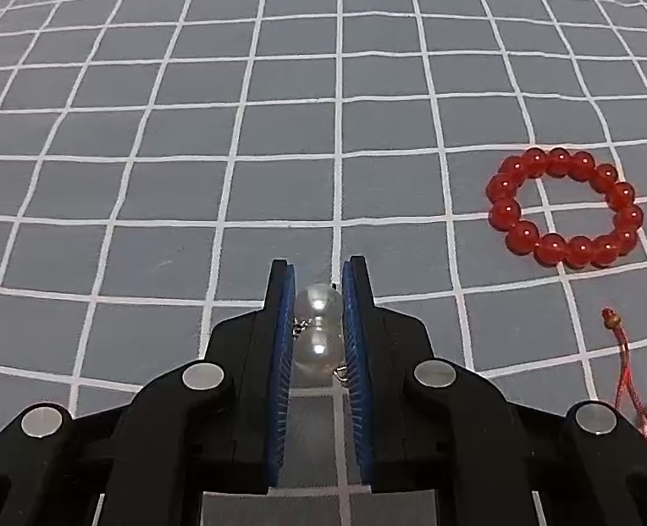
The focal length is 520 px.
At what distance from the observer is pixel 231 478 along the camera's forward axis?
73 mm

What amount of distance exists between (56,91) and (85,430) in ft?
0.80

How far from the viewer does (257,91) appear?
0.26m

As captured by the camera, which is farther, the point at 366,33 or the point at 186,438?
the point at 366,33

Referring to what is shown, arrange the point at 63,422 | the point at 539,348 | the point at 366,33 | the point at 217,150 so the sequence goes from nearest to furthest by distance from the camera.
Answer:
the point at 63,422, the point at 539,348, the point at 217,150, the point at 366,33

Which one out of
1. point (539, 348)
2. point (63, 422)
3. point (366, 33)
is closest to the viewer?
point (63, 422)

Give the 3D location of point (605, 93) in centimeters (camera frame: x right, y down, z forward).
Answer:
(16.9, -9.3, 26.4)

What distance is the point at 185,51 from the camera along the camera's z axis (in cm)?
27.5

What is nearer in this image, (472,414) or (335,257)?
(472,414)

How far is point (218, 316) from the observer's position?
20.0 centimetres

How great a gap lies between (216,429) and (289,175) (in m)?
0.17

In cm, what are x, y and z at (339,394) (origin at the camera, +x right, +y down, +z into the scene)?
(0.6, 4.8, 18.6)

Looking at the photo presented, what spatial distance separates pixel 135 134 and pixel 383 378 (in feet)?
0.68

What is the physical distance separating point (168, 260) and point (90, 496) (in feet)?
0.48

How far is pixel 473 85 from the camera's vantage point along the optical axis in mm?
263

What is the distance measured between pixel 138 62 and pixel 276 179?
0.12 metres

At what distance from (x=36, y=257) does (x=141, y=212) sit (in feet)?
0.17

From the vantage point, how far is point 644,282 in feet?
0.68

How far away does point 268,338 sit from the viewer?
0.10 m

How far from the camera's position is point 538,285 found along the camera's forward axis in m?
0.21

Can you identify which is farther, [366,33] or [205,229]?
[366,33]

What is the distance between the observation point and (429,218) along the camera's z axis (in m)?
0.22

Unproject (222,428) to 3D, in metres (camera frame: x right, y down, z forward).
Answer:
(-0.015, 0.026, 0.078)
